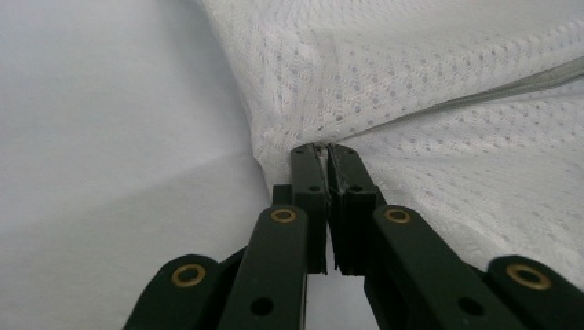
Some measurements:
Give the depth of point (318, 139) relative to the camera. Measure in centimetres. 12.7 centimetres, roughly.
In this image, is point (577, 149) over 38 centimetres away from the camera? nope
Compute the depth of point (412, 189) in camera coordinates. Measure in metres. Maybe 0.147 metres.
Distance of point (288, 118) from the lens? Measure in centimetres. Somewhere near 12.2 centimetres.
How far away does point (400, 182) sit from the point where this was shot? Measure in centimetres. The camera is 14.6 centimetres from point (400, 182).
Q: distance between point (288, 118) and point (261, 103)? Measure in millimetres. Best guess: 13 millimetres.
